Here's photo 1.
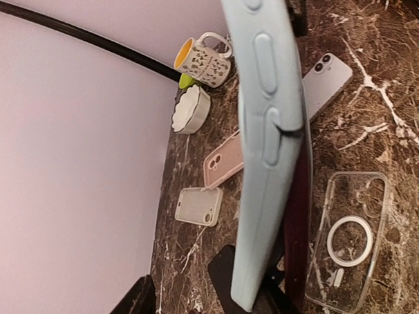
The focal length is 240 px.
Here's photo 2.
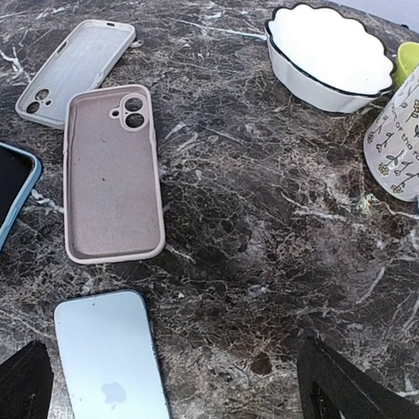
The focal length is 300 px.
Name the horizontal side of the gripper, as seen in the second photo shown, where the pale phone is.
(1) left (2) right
1
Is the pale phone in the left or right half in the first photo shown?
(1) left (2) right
2
